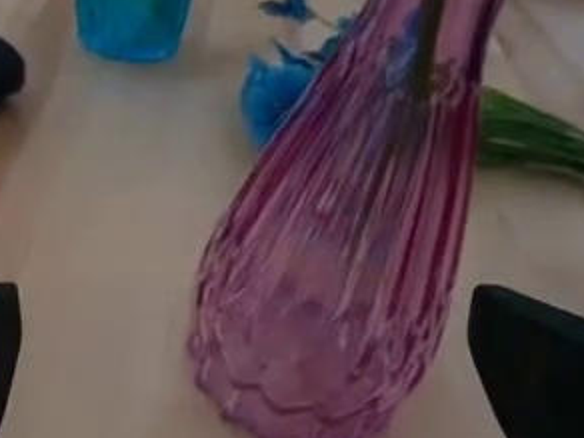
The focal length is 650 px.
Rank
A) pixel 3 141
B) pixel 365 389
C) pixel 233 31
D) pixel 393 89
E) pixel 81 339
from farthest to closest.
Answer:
pixel 233 31
pixel 3 141
pixel 81 339
pixel 365 389
pixel 393 89

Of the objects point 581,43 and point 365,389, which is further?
point 581,43

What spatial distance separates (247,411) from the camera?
0.559ft

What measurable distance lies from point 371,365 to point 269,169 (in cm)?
5.2

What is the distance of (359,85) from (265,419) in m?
0.088

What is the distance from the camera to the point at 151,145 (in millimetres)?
269

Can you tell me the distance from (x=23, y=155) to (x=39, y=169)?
1.1 centimetres

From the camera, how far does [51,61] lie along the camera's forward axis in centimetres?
30.1

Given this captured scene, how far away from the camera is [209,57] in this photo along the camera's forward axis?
1.106ft

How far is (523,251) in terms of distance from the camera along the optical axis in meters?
0.272

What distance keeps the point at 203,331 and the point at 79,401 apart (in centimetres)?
4.0

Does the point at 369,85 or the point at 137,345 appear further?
the point at 137,345

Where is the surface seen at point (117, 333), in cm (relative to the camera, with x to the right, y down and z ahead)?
(-5.4, 3.5, 19.3)

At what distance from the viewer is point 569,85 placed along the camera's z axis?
0.408 metres

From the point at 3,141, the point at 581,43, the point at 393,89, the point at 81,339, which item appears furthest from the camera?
the point at 581,43

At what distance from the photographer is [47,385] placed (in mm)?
174

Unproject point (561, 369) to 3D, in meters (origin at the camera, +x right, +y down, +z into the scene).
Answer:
(0.035, 0.020, 0.092)

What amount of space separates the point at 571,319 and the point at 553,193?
0.228 meters

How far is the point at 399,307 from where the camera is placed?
153 mm

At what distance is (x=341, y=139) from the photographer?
14.1cm

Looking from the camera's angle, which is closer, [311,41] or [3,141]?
[3,141]

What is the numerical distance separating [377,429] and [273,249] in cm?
6.8

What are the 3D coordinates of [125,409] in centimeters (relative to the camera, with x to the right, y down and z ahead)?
(-4.6, 5.2, 17.5)
